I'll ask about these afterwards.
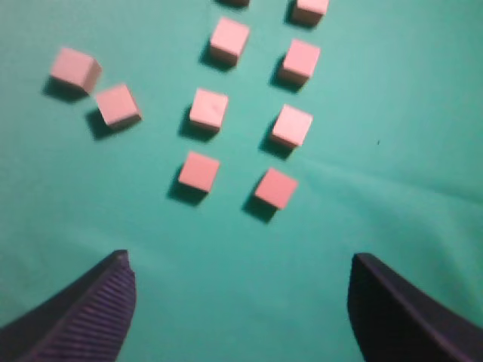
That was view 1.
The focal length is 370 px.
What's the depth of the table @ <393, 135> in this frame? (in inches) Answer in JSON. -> {"estimate_in": 15.5}
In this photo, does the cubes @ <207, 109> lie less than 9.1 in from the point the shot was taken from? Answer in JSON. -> {"estimate": false}
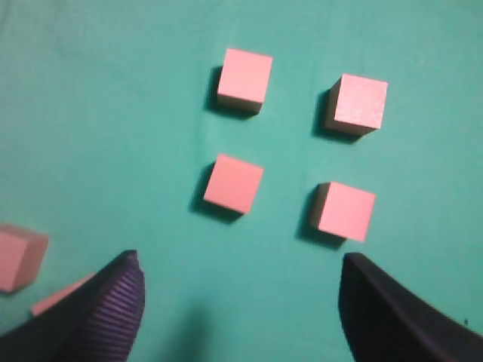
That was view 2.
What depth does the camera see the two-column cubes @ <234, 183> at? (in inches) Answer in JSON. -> {"estimate_in": 9.1}
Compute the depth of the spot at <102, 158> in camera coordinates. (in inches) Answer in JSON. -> {"estimate_in": 10.3}
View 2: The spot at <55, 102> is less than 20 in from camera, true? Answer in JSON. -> {"estimate": true}
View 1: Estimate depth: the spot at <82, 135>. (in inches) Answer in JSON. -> {"estimate_in": 14.1}
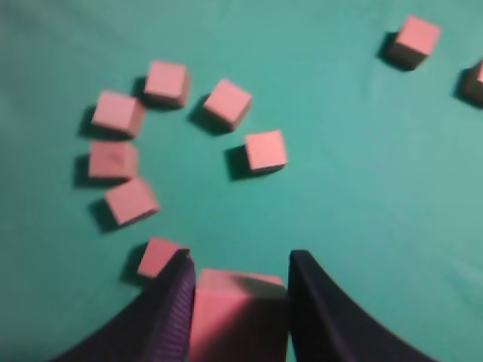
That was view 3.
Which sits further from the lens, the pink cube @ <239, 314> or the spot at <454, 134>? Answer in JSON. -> {"estimate": "spot at <454, 134>"}
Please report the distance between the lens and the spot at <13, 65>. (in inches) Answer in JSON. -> {"estimate_in": 14.2}
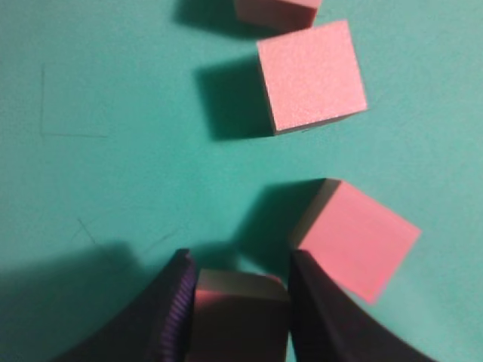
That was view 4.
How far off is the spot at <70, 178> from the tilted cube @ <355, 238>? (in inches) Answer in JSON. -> {"estimate_in": 4.5}
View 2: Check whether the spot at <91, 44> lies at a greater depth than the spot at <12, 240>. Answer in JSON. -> {"estimate": true}
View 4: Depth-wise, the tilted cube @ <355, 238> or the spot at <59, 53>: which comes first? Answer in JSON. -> {"estimate": "tilted cube @ <355, 238>"}
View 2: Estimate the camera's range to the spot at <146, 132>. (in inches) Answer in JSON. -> {"estimate_in": 10.4}
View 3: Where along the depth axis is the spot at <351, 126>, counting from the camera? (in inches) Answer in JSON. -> {"estimate_in": 13.8}
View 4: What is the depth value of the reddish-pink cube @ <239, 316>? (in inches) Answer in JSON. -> {"estimate_in": 4.2}
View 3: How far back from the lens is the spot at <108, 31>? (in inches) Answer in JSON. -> {"estimate_in": 14.6}
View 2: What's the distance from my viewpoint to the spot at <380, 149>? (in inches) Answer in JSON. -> {"estimate_in": 10.7}
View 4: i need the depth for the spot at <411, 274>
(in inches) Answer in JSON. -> {"estimate_in": 5.9}
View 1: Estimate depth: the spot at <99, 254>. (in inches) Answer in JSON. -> {"estimate_in": 13.6}
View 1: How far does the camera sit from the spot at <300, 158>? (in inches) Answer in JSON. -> {"estimate_in": 14.8}
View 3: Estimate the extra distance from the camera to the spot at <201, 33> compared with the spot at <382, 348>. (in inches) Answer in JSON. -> {"estimate_in": 12.0}
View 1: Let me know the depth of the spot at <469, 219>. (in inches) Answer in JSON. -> {"estimate_in": 15.4}
